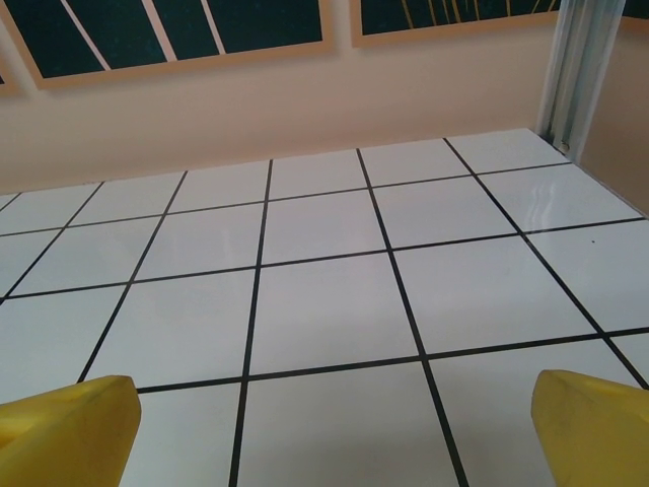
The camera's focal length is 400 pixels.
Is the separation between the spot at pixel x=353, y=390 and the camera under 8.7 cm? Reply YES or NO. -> NO
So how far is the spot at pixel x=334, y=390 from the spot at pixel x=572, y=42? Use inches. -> Looks like 17.6 in.
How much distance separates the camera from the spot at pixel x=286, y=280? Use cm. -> 28.8 cm, roughly.
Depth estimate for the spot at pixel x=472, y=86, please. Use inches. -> I'd estimate 18.1 in.
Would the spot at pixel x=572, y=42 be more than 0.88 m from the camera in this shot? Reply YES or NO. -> NO
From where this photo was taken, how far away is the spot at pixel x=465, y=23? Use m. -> Approximately 0.424 m.
